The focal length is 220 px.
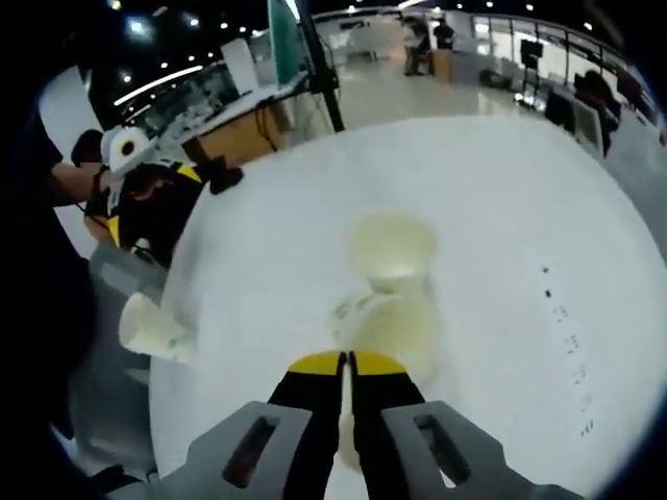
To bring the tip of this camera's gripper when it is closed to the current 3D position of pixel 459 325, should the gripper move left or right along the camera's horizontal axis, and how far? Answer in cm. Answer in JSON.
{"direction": "right", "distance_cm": 10.3}

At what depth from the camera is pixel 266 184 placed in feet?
1.371

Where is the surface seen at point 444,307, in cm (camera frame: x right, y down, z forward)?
(10.3, 5.6, 20.7)

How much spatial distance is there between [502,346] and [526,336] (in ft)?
0.111

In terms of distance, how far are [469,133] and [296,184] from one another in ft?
1.349

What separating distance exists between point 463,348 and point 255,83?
6.786 m

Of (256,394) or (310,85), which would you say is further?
(310,85)

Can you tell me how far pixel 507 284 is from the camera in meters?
0.202

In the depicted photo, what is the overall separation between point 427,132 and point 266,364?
0.529 meters

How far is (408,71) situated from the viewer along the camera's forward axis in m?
3.807

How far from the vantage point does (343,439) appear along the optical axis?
5.84 inches

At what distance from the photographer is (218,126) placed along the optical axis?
0.412 meters

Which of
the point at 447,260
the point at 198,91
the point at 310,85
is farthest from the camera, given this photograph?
the point at 198,91

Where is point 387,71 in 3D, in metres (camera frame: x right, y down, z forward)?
(1.046, -4.499, 4.013)

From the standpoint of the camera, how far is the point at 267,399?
18.4cm

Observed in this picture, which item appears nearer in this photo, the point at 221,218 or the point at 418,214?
the point at 418,214

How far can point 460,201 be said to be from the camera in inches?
11.29

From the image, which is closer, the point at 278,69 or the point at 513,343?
the point at 513,343

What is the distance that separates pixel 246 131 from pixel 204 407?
6.131ft

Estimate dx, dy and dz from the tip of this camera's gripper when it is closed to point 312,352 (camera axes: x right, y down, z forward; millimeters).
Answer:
(-45, 46, 82)

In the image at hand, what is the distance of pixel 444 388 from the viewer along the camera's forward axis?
0.529 feet

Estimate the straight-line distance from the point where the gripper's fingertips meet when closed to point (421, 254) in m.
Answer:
0.077

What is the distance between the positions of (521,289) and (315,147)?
1.592ft

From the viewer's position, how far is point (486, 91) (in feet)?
9.843

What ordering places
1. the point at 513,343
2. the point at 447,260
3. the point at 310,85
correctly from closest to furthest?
the point at 513,343 < the point at 447,260 < the point at 310,85

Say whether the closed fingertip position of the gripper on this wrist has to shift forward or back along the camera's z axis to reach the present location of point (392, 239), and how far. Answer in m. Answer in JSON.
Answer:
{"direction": "forward", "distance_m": 0.043}

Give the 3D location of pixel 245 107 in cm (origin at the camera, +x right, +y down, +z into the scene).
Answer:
(-23.2, -34.2, 39.7)
